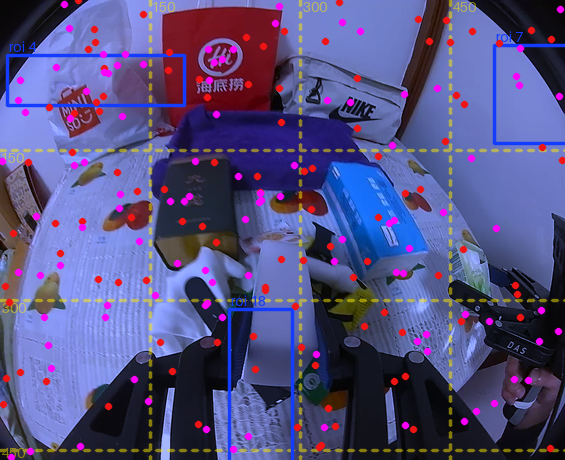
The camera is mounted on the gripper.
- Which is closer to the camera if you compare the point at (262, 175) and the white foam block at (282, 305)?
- The white foam block at (282, 305).
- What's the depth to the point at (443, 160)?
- 509 mm.
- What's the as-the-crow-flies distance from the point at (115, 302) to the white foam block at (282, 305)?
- 200 mm.
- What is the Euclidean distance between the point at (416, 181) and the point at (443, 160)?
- 262 mm.
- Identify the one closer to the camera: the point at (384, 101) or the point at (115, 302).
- The point at (115, 302).
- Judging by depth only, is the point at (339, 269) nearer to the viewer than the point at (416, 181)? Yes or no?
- Yes.
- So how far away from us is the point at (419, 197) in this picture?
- 371 mm.
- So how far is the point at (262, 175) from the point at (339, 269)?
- 169 mm.
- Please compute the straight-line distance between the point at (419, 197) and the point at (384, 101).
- 266 mm.
